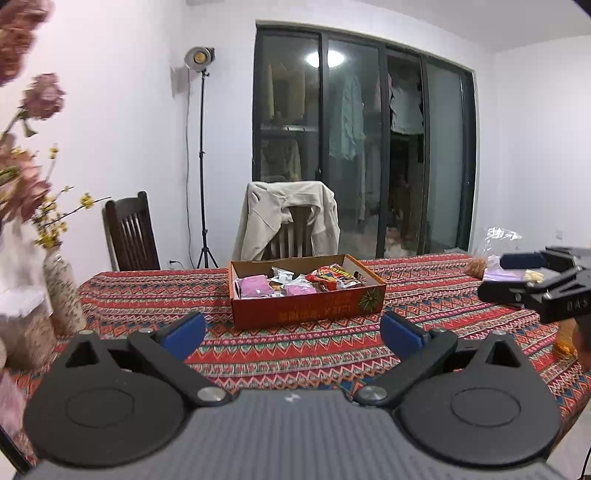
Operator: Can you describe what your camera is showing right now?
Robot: I see a table with a red patterned tablecloth holding a box of packets and vases of flowers, with chairs and a glass-doored closet behind it and black gripper parts in the foreground.
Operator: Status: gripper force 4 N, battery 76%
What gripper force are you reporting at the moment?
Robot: 4 N
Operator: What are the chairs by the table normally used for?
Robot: Sitting on
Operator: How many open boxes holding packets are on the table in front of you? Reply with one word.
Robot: One
Operator: Measure the straight-line distance from the red cardboard box seen at (307, 309) to the point seen at (334, 276). (Unit: cm)
Robot: Around 15 cm
